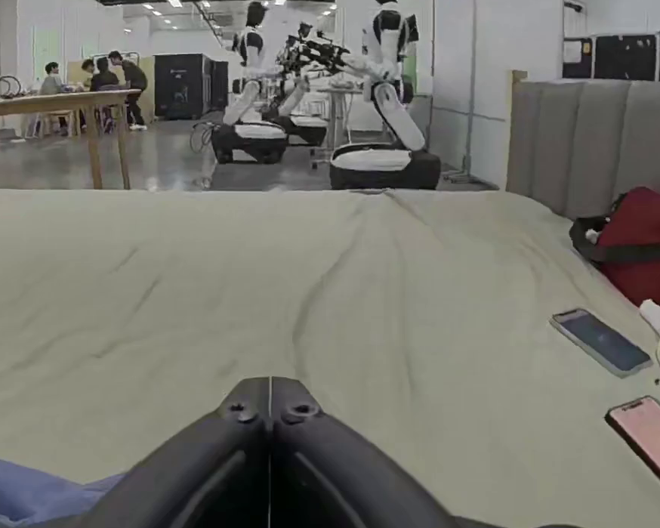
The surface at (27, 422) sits 31.2 cm from the camera.
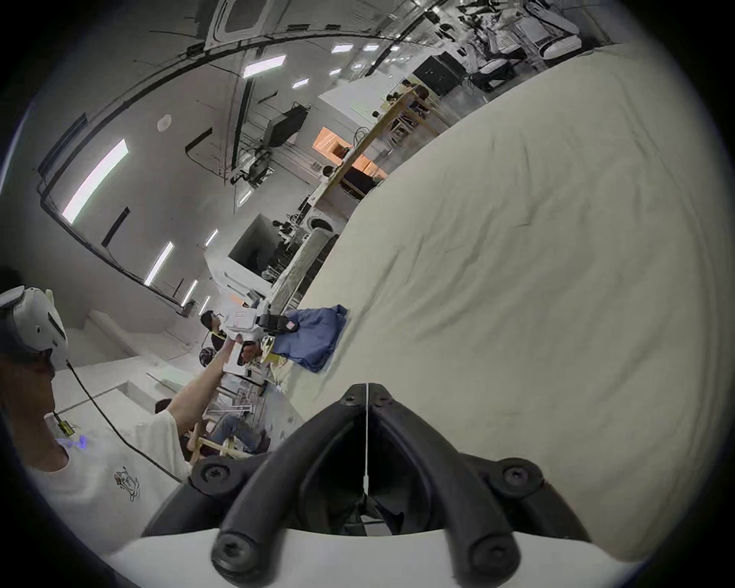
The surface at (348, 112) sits 530.1 cm from the camera.
